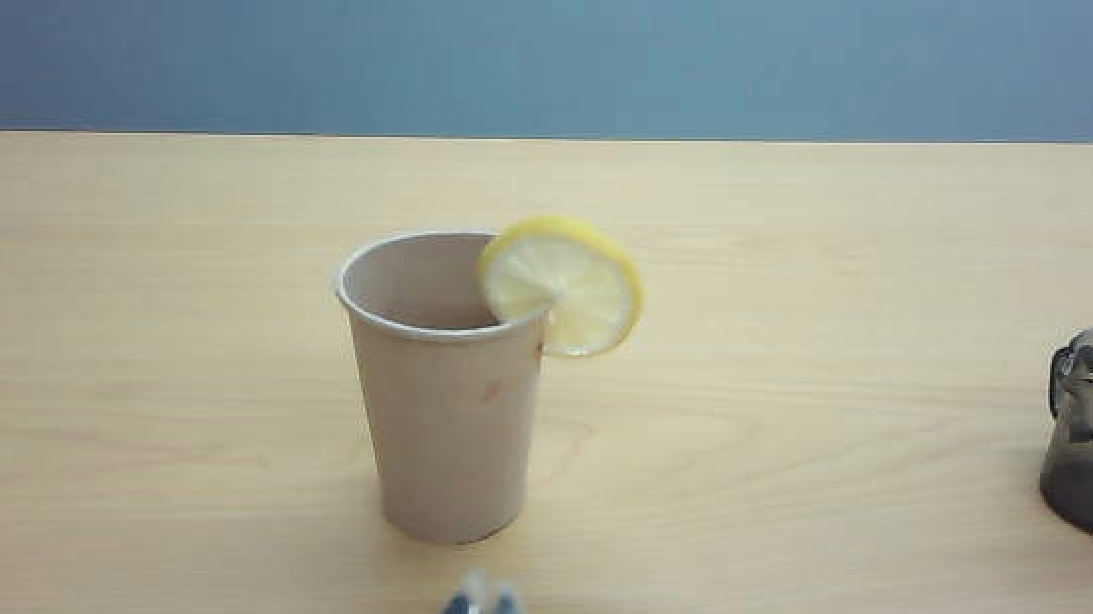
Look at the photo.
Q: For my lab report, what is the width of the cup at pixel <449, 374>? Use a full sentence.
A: The real-world width of the cup at pixel <449, 374> is close to 6.0 cm.
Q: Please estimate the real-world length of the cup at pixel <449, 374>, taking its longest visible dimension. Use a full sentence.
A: The real-world length of the cup at pixel <449, 374> comes to approximately 11.2 cm.
